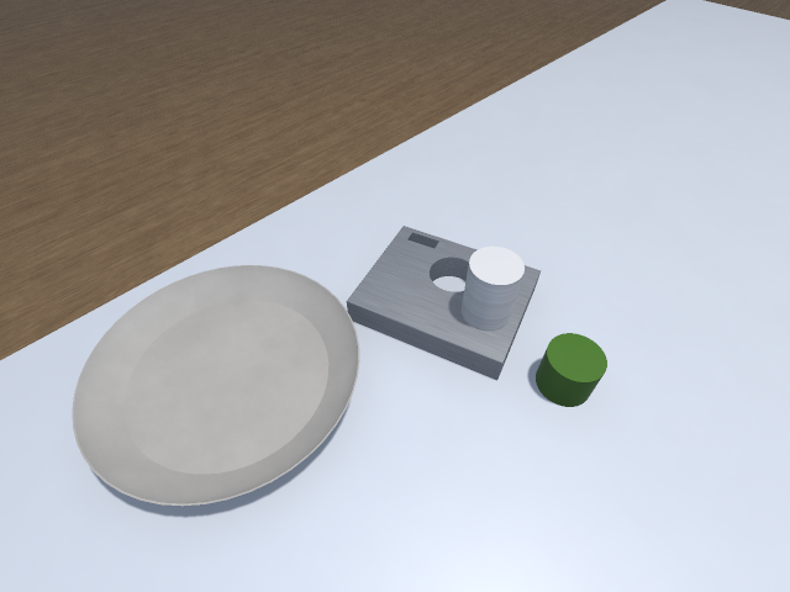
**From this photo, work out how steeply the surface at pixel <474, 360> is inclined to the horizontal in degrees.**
90

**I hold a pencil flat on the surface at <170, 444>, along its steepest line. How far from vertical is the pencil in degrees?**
90

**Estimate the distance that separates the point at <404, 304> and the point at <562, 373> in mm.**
146

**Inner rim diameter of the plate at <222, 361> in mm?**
222

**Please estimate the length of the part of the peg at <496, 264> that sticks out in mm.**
59

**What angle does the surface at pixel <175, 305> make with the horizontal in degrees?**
34

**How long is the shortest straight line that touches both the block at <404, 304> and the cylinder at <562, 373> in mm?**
28

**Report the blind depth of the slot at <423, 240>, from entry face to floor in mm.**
12

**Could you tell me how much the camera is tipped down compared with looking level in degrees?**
49

